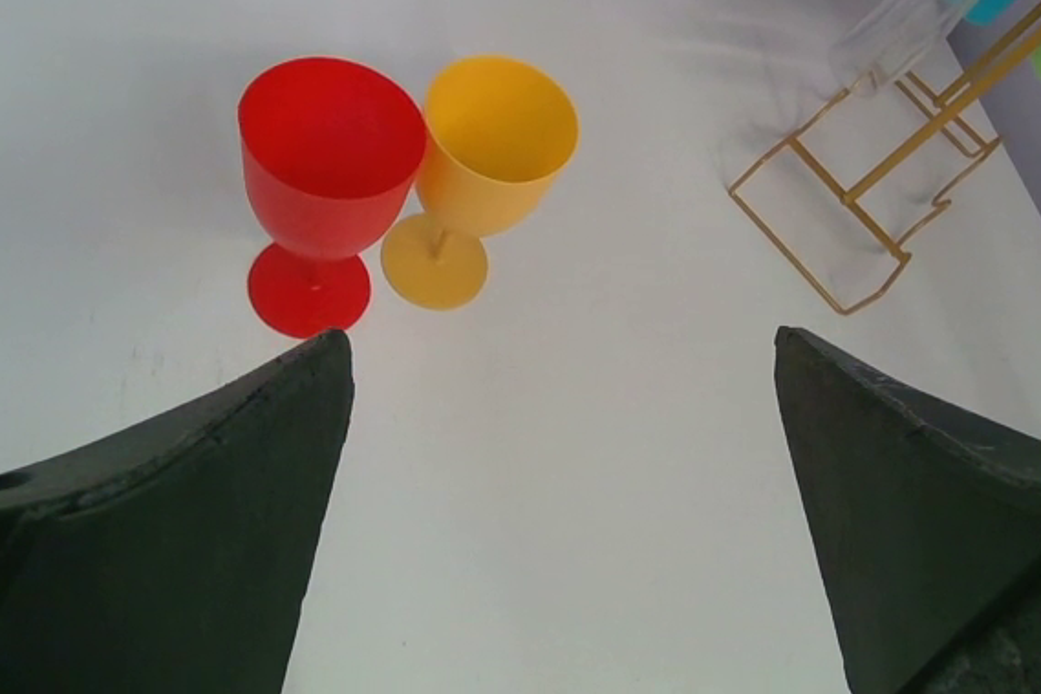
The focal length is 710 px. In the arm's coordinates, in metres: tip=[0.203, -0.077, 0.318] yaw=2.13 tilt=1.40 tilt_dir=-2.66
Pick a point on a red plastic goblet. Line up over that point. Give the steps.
Red plastic goblet: at (333, 136)
Going straight down, the gripper lands at: (370, 540)
Gap right in the image ≈ -0.058 m
Gap up in the image ≈ 0.181 m
Image right, in the arm's axes = (cos(yaw), sin(yaw)) = (cos(2.13), sin(2.13)) = (-0.531, 0.848)
Image up, in the arm's axes = (-sin(yaw), cos(yaw)) = (-0.848, -0.531)
Move = gap right × image right + gap up × image up = -0.058 × (-0.531, 0.848) + 0.181 × (-0.848, -0.531) = (-0.123, -0.145) m
Target = tip + move = (0.203, -0.077) + (-0.123, -0.145) = (0.080, -0.222) m
Length of the move = √((-0.123)² + (-0.145)²) = 0.190 m
Lined up before moving (within 0.02 m)? 0.190 ≥ 0.02, so no
